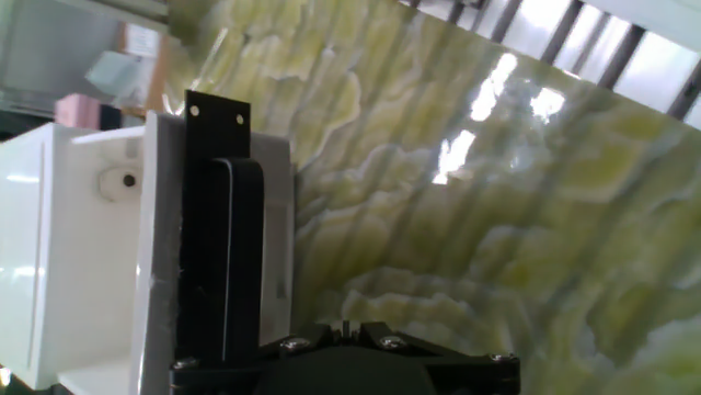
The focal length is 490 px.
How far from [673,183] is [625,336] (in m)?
0.083

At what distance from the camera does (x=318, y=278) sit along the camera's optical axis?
16.90 inches

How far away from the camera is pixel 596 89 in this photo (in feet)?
0.932

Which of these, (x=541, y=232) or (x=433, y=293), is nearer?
(x=541, y=232)

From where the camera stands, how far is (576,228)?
0.285 meters

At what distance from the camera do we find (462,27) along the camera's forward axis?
0.347 metres

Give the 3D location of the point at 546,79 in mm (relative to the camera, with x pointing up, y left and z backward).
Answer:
(69, -118, -304)

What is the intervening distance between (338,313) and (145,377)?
0.654ft

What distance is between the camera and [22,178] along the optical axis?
347 mm

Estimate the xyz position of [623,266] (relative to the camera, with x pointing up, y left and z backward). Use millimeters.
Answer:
(-39, -145, -267)

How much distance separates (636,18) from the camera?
27.3 centimetres

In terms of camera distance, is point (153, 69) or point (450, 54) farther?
point (153, 69)

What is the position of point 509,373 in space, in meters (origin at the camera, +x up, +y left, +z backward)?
(-0.043, -0.037, -0.118)

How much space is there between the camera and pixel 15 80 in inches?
63.81

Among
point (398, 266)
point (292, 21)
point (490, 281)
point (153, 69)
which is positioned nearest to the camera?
point (490, 281)

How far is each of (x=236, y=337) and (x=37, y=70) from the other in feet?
5.866

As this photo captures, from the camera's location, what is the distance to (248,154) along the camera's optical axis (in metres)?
0.257

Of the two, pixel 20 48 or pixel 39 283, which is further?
pixel 20 48

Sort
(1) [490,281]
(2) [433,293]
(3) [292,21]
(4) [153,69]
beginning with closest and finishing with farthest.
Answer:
(1) [490,281], (2) [433,293], (3) [292,21], (4) [153,69]

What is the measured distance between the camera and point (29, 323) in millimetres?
316

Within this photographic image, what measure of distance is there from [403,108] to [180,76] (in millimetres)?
324

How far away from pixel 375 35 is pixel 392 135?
0.086 m

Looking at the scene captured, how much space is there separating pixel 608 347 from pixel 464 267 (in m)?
0.095
